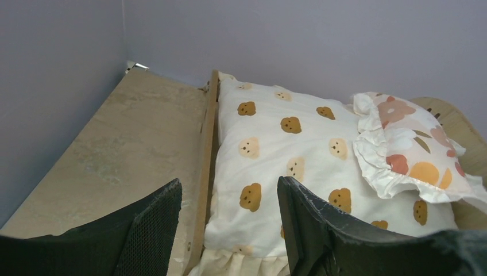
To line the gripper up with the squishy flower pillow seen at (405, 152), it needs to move 26.2 cm right.
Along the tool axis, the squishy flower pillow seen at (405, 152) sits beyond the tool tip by 16.6 cm.
